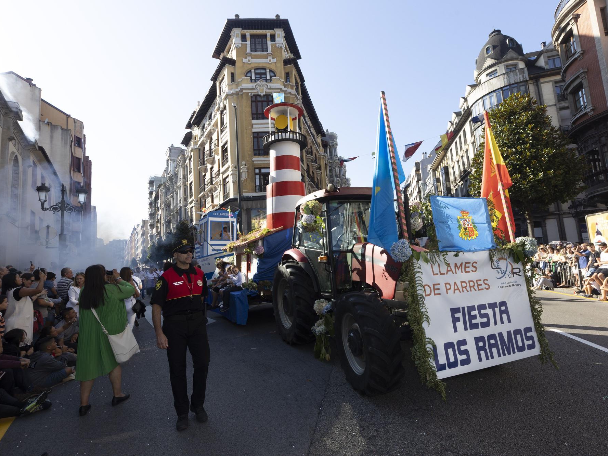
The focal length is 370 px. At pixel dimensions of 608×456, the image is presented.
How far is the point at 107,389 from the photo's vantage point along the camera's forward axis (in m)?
4.87

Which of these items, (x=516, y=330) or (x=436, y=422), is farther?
(x=516, y=330)

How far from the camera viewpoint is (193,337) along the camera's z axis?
12.6 ft

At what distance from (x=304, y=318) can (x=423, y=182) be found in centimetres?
7995

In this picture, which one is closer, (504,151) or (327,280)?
(327,280)

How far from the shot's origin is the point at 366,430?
333 cm

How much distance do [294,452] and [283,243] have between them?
5.99m

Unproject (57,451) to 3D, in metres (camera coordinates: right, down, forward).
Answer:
(-2.22, 2.01, 3.24)

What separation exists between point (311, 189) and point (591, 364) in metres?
35.0

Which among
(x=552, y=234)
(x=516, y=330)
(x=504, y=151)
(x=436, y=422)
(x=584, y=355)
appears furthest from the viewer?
(x=552, y=234)

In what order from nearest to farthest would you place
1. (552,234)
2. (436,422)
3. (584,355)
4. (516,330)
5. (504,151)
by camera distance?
(436,422)
(516,330)
(584,355)
(504,151)
(552,234)

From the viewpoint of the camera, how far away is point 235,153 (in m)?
30.8

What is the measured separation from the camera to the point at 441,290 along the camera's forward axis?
3.95 metres

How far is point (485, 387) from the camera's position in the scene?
4126mm

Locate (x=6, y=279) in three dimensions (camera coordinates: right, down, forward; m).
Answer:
(-4.70, 0.81, 5.65)

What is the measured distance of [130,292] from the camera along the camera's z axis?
14.6ft

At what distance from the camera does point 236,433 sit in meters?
3.39

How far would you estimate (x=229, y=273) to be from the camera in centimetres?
1004

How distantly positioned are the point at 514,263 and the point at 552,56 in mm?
41395

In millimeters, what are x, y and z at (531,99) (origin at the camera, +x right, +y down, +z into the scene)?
(12610, -7156, 20678)

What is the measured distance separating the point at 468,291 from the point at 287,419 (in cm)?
235

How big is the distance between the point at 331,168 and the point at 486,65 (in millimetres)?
27104
